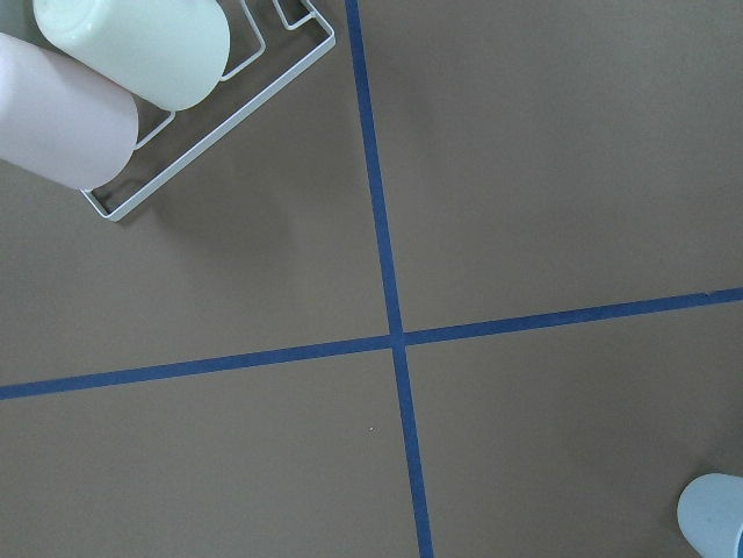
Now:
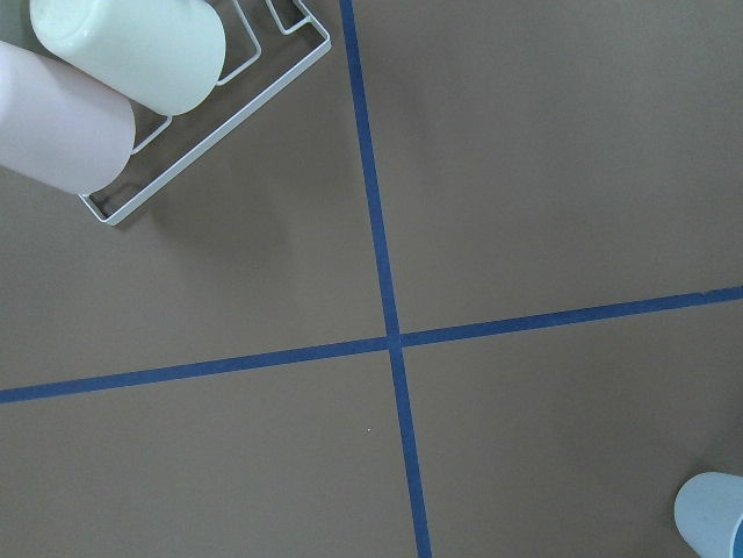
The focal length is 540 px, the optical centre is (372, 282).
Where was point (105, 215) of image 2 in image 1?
[107, 211]
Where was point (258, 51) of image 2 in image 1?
[262, 47]
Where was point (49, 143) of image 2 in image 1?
[51, 138]
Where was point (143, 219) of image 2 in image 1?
[145, 215]
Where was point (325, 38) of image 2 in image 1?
[329, 34]
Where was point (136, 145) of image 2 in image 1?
[139, 141]
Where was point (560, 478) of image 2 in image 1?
[563, 478]
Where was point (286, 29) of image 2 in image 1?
[290, 25]
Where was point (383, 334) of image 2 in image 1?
[386, 332]
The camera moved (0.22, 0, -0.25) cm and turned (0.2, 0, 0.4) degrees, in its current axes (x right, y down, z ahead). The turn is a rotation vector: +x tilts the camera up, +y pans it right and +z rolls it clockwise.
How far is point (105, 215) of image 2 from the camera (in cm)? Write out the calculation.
Match in image 1: (107, 211)
Lens distortion: small
Corrected for the turn = (107, 211) rotated by (-0.2, 0, -0.4) degrees = (107, 215)
Shift in x = 107 − 105 = 2 px, too small to triangulate
Estimated depth ≈ 42.3 cm
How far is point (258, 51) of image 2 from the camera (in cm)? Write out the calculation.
Match in image 1: (262, 47)
Lens distortion: small
Corrected for the turn = (262, 47) rotated by (-0.2, 0, -0.4) degrees = (261, 50)
Shift in x = 261 − 258 = 3 px, too small to triangulate
Estimated depth ≈ 42.3 cm
